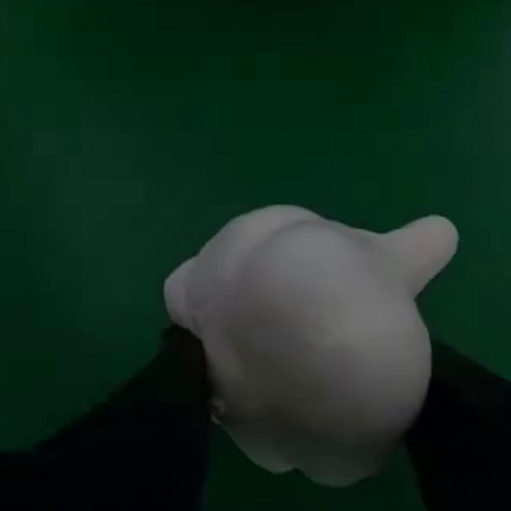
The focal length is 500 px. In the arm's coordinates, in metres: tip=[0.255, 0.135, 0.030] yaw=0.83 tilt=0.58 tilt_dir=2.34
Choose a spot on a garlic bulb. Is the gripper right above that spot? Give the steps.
Garlic bulb: at (301, 346)
Going straight down, the gripper lands at: (308, 348)
Error right in the image ~ -0.004 m
Error up in the image ~ -0.001 m
Image right, in the arm's axes = (cos(yaw), sin(yaw)) = (cos(0.83), sin(0.83)) = (0.675, 0.738)
Image up, in the arm's axes = (-sin(yaw), cos(yaw)) = (-0.738, 0.675)
Move = error right * image right + error up * image up = -0.004 * (0.675, 0.738) + (-0.001) * (-0.738, 0.675) = (-0.002, -0.004) m
New position = tip + move = (0.255, 0.135) + (-0.002, -0.004) = (0.253, 0.131) m
Length of the move = sqrt((-0.002)**2 + (-0.004)**2) = 0.004 m
Lined up (within 0.02 m)? 0.004 < 0.02, so yes
